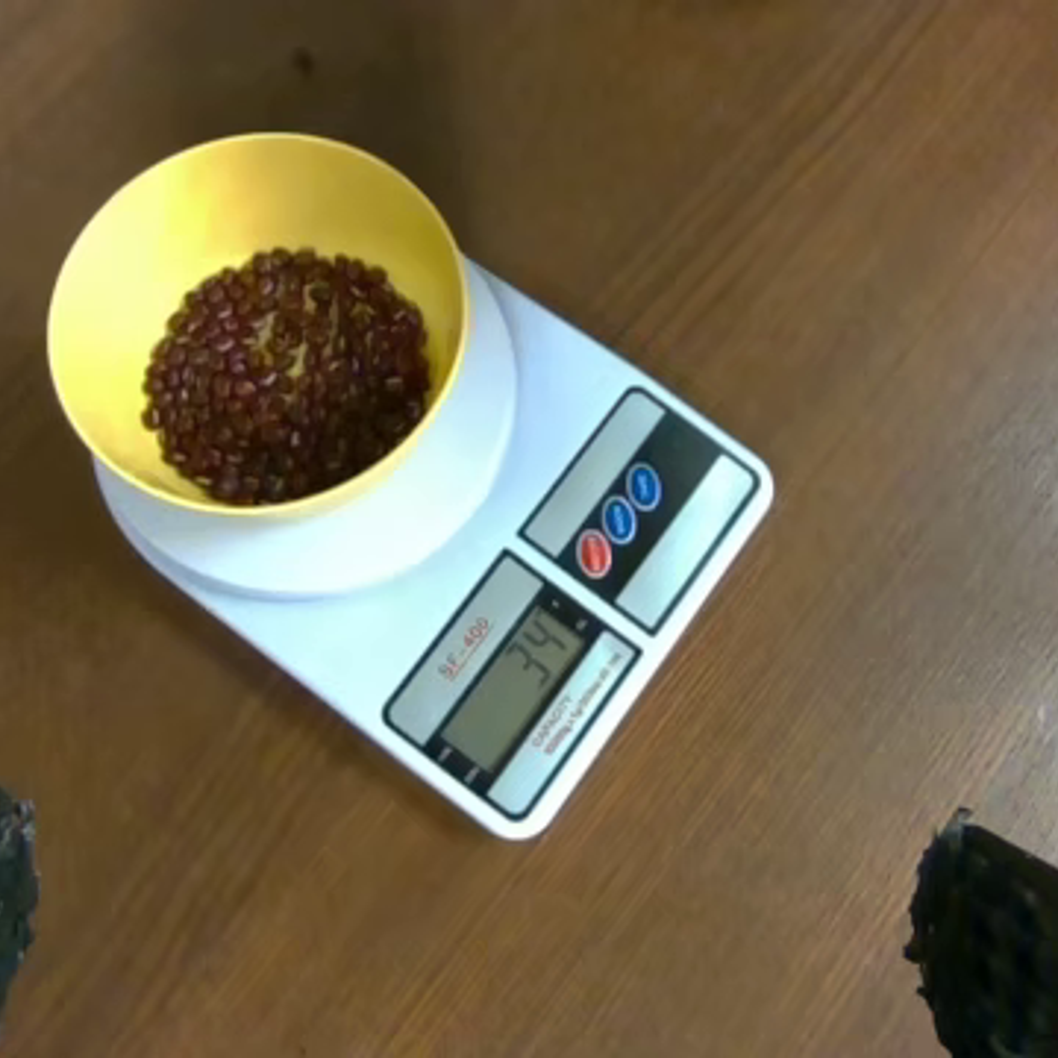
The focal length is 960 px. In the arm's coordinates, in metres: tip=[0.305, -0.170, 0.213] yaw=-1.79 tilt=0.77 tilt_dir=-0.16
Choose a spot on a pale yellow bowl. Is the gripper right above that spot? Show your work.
Pale yellow bowl: at (274, 189)
Spot straight below the gripper: (519, 847)
Offset right in the image ≈ -0.076 m
Offset up in the image ≈ 0.197 m
Image right, in the arm's axes = (cos(yaw), sin(yaw)) = (cos(-1.79), sin(-1.79)) = (-0.217, -0.976)
Image up, in the arm's axes = (-sin(yaw), cos(yaw)) = (0.976, -0.217)
Move = offset right × image right + offset up × image up = -0.076 × (-0.217, -0.976) + 0.197 × (0.976, -0.217) = (0.209, 0.031) m
Target = tip + move = (0.305, -0.170) + (0.209, 0.031) = (0.514, -0.139) m
Length of the move = √(0.209² + 0.031²) = 0.211 m
Lined up (within 0.02 m)? 0.211 ≥ 0.02, so no
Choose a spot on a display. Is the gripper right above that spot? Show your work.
Display: at (542, 648)
Spot straight below the gripper: (519, 847)
Offset right in the image ≈ 0.008 m
Offset up in the image ≈ 0.062 m
Image right, in the arm's axes = (cos(yaw), sin(yaw)) = (cos(-1.79), sin(-1.79)) = (-0.217, -0.976)
Image up, in the arm's axes = (-sin(yaw), cos(yaw)) = (0.976, -0.217)
Move = offset right × image right + offset up × image up = 0.008 × (-0.217, -0.976) + 0.062 × (0.976, -0.217) = (0.059, -0.021) m
Target = tip + move = (0.305, -0.170) + (0.059, -0.021) = (0.364, -0.191) m
Length of the move = √(0.059² + (-0.021)²) = 0.063 m
Lined up (within 0.02 m)? 0.063 ≥ 0.02, so no
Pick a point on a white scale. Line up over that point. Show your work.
White scale: at (471, 603)
Spot straight below the gripper: (519, 847)
Offset right in the image ≈ -0.015 m
Offset up in the image ≈ 0.076 m
Image right, in the arm's axes = (cos(yaw), sin(yaw)) = (cos(-1.79), sin(-1.79)) = (-0.217, -0.976)
Image up, in the arm's axes = (-sin(yaw), cos(yaw)) = (0.976, -0.217)
Move = offset right × image right + offset up × image up = -0.015 × (-0.217, -0.976) + 0.076 × (0.976, -0.217) = (0.077, -0.002) m
Target = tip + move = (0.305, -0.170) + (0.077, -0.002) = (0.382, -0.172) m
Length of the move = √(0.077² + (-0.002)²) = 0.077 m
Lined up to begin with (within 0.02 m)? 0.077 ≥ 0.02, so no
